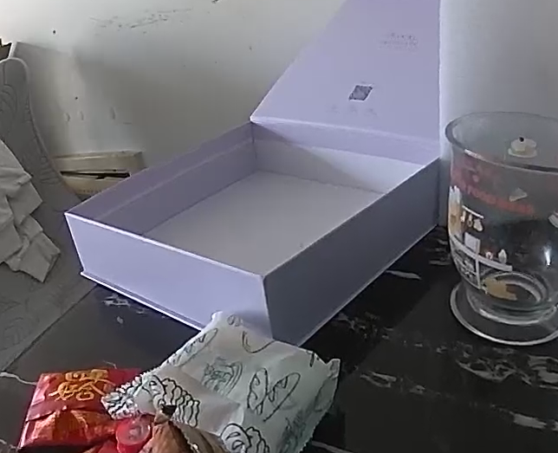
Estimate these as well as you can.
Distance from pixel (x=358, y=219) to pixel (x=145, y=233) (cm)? They're about 22.5 centimetres apart.
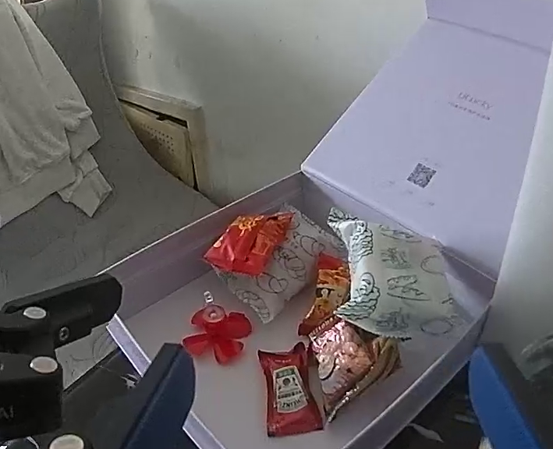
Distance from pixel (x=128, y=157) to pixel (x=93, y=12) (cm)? They're about 32.2 centimetres apart.
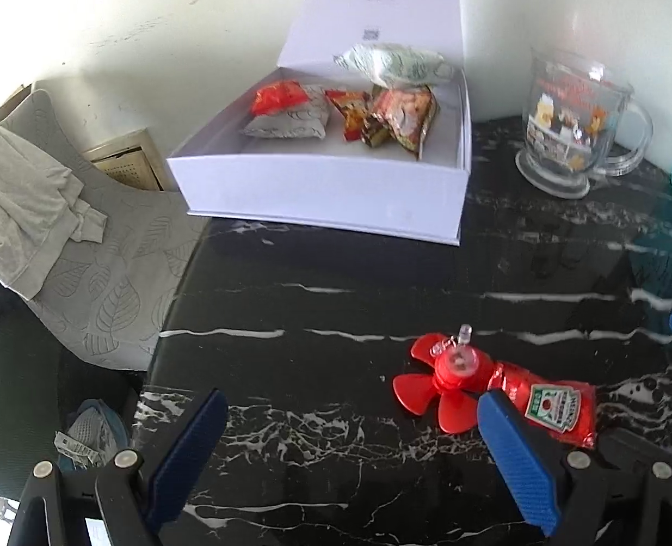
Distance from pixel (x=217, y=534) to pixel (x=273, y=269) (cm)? They're about 16.8 centimetres apart.
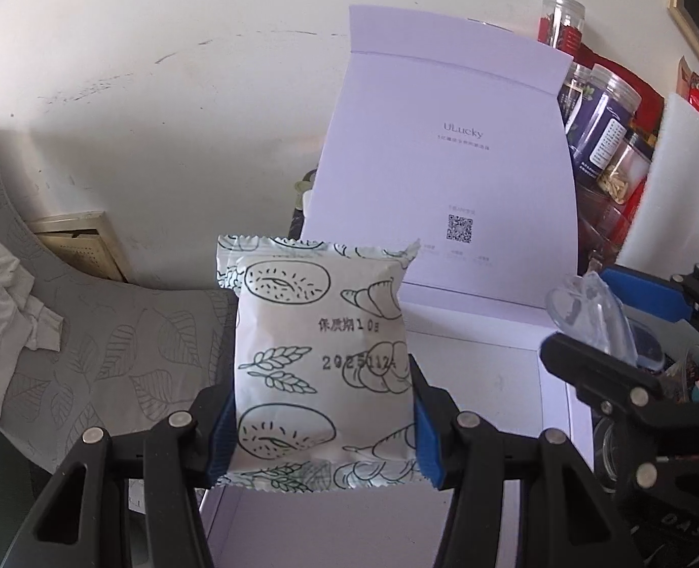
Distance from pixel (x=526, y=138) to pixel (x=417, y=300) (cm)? They're about 17.9 centimetres apart.
